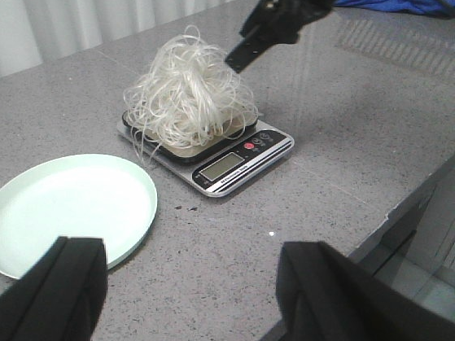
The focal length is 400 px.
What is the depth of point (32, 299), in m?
0.083
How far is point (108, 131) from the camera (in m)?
0.570
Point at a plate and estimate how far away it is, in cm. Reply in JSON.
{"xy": [79, 195], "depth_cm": 45.6}
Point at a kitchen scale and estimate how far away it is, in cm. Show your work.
Position in the image: (216, 167)
Edge pixels: (172, 171), (292, 146)
Apparent size = √((292 − 172)² + (171 − 146)²) = 123 px
Physical size ≈ 15.0 cm
Depth = focal length × physical size ÷ apparent size = 400 × 15.0 ÷ 123 = 48.8 cm
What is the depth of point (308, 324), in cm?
8.7
